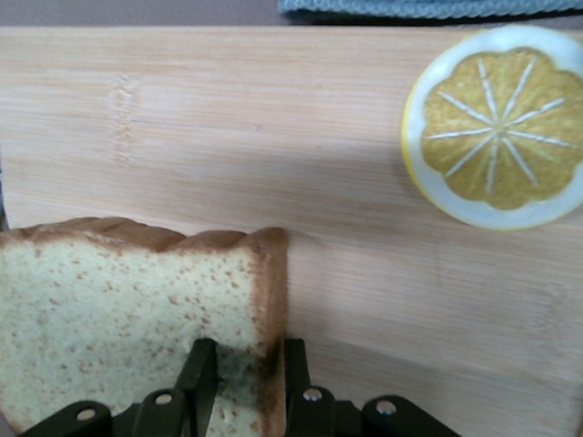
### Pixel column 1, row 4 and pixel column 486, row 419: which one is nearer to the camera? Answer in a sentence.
That's pixel column 486, row 419.

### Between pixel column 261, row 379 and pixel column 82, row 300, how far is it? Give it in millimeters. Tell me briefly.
Just about 80 millimetres.

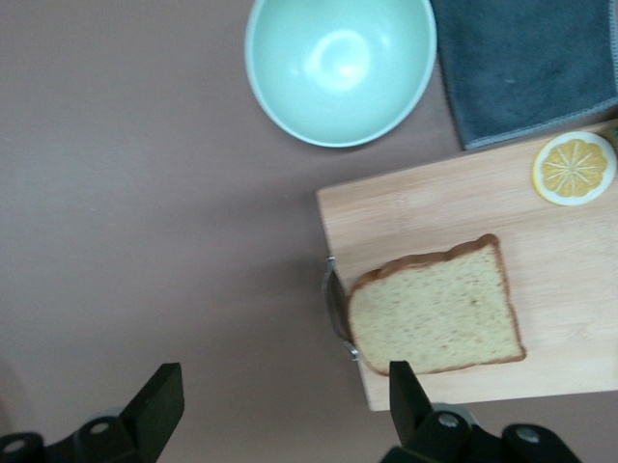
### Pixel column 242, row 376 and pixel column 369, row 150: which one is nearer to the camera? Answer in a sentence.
That's pixel column 369, row 150.

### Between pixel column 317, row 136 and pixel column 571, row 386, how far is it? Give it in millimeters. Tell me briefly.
Just about 328 millimetres.

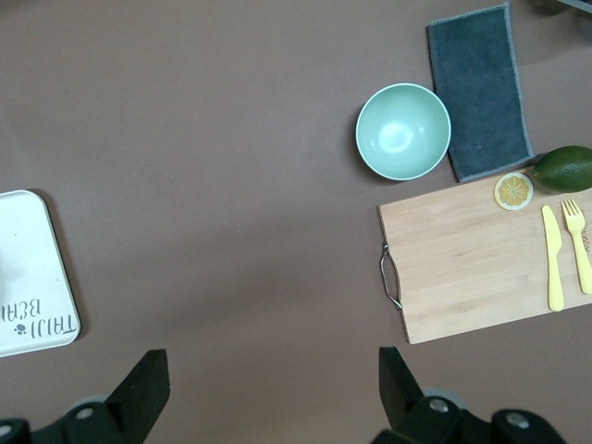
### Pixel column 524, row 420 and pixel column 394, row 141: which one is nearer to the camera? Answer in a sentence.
That's pixel column 524, row 420.

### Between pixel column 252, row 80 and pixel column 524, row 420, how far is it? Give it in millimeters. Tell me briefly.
Just about 542 millimetres.

